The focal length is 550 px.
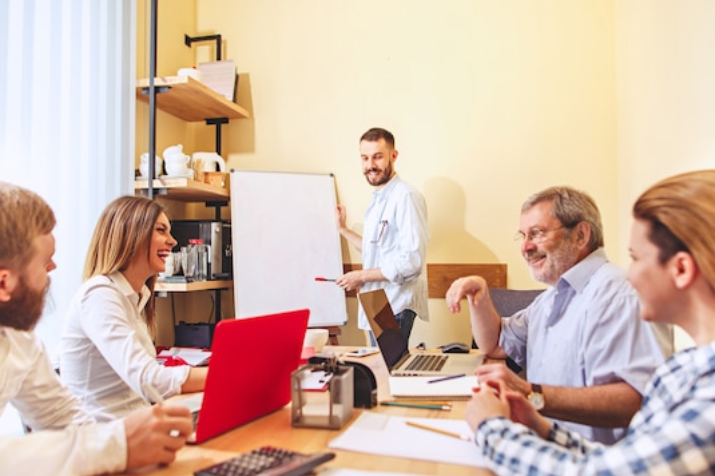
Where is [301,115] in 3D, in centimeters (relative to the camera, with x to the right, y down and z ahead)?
(-37, -80, 367)

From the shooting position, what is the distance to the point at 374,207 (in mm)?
3126

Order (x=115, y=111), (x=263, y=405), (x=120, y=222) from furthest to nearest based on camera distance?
1. (x=115, y=111)
2. (x=120, y=222)
3. (x=263, y=405)

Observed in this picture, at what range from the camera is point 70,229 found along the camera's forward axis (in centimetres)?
243

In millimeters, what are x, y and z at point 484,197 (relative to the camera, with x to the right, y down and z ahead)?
(769, -246, 3351)

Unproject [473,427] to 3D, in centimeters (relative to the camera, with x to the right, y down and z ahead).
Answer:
(20, 33, 95)

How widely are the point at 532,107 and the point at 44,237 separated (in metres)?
2.90

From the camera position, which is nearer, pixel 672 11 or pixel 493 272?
pixel 672 11

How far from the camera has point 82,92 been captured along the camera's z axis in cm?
251

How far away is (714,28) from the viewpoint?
6.09ft

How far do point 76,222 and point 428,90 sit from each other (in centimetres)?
214

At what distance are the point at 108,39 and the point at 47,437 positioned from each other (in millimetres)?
2346

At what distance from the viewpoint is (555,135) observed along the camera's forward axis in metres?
3.27

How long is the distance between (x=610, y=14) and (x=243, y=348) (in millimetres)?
3101

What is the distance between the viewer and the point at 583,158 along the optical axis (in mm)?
3232

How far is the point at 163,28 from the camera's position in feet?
11.5

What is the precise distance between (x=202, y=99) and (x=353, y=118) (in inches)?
36.9

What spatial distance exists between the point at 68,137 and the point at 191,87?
80cm

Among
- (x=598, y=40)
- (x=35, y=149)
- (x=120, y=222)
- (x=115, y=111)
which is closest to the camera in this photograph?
(x=120, y=222)

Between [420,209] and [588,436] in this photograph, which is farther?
[420,209]

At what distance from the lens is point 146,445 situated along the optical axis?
2.98 feet

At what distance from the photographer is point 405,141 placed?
11.4 feet

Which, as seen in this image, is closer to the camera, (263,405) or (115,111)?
(263,405)
